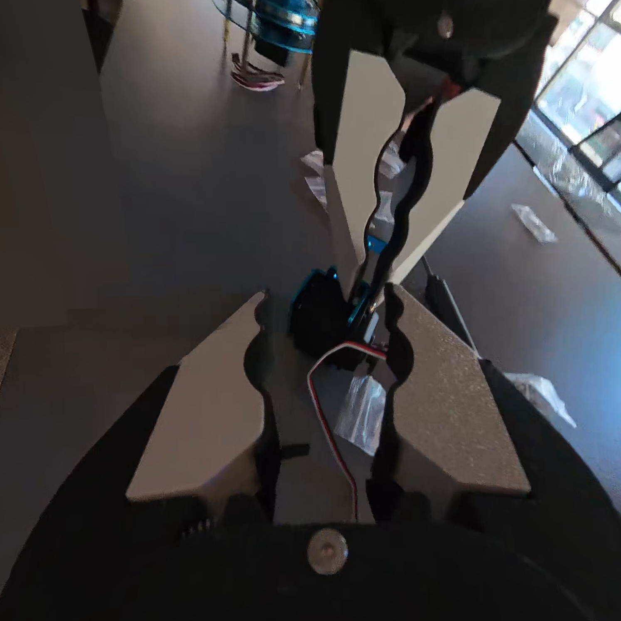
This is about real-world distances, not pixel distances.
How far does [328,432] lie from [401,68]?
17.5 centimetres

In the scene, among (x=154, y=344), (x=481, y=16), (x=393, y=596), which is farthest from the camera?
(x=154, y=344)

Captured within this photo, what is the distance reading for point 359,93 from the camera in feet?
0.431

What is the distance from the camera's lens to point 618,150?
82.48 inches

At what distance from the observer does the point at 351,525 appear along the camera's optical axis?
5.3 centimetres

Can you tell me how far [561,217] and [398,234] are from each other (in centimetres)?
43.9

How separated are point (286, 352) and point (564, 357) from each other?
25.0 centimetres

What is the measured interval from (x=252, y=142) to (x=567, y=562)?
0.341 meters

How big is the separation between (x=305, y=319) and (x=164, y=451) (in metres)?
0.108

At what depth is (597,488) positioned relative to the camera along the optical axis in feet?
0.190

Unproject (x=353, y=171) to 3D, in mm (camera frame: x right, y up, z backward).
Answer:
(18, 58, -140)

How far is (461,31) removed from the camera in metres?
0.122

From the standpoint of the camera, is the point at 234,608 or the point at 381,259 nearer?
the point at 234,608

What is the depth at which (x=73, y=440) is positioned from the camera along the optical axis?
14.8cm

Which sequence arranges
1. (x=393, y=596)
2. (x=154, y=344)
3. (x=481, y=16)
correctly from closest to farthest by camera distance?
(x=393, y=596)
(x=481, y=16)
(x=154, y=344)

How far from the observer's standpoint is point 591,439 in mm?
233

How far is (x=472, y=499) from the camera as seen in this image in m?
0.058

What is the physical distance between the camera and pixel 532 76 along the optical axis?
5.17 inches

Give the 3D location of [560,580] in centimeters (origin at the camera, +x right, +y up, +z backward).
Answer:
(3.8, -4.1, -4.7)

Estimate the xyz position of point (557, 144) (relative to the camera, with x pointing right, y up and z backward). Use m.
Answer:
(0.432, 0.288, -0.562)

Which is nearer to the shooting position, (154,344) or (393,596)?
(393,596)

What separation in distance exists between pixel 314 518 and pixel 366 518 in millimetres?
27
